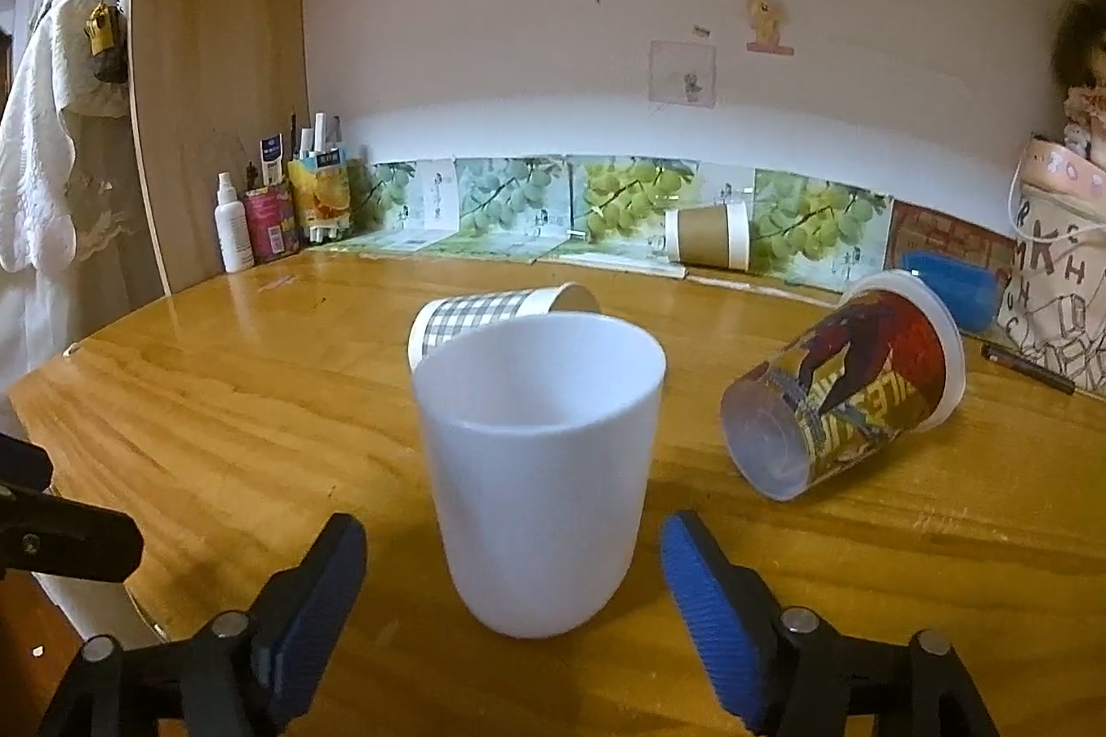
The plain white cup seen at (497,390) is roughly 5.5cm across.
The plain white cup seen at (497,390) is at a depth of 14.5cm.
